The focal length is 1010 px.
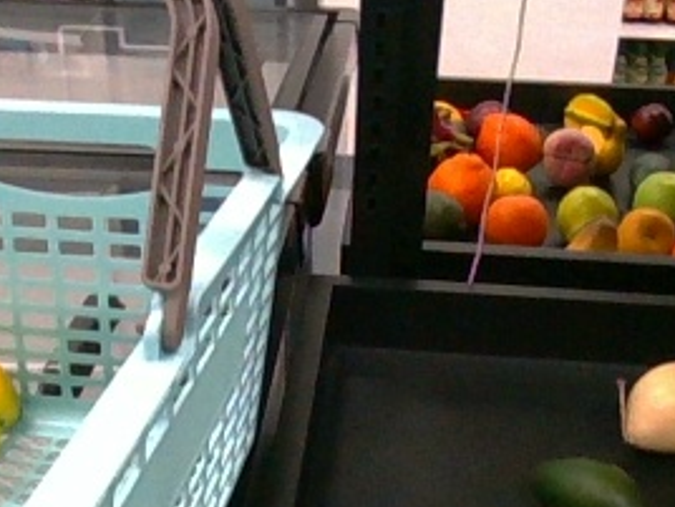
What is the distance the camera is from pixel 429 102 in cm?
98.5

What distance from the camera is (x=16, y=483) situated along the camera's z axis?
541 millimetres

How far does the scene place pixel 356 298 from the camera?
1.003m

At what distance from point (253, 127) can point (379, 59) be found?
22.21 inches

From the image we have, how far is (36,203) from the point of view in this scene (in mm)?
560

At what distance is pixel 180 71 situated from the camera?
31.4cm

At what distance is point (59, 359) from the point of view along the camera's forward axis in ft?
1.932

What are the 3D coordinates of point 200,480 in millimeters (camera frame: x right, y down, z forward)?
(-61, 100, 436)

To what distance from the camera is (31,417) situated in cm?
58.9

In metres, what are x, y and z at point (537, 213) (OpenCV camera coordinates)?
(0.244, -0.047, 1.247)

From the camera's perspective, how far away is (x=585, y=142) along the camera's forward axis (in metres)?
1.471

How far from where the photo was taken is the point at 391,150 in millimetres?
978

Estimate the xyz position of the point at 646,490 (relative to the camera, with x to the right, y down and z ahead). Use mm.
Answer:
(258, 197, 821)
